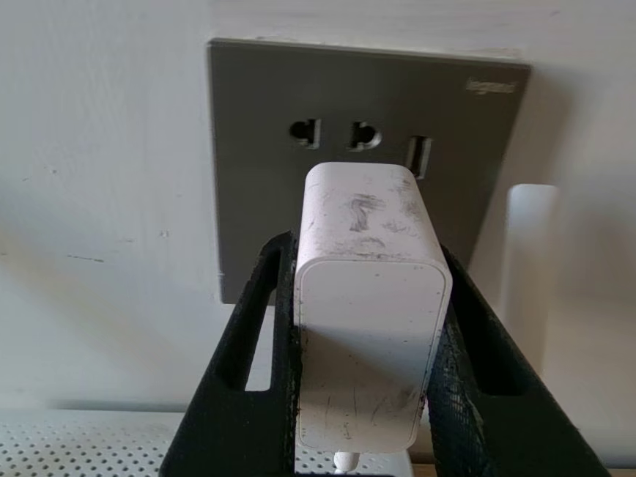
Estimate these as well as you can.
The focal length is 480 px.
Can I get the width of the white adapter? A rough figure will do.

Approx. 30 millimeters.

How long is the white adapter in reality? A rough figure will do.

Approx. 73 millimeters.

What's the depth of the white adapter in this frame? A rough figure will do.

Approx. 93 millimeters.

